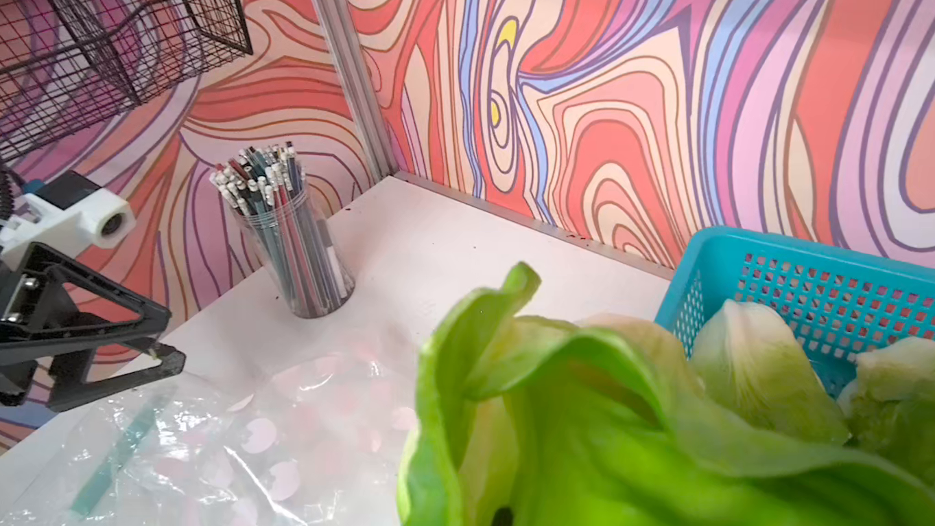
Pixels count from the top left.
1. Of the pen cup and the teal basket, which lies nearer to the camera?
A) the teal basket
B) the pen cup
A
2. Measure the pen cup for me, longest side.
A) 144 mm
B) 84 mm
A
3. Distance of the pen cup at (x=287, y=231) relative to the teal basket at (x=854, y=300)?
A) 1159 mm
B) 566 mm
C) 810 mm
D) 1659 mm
B
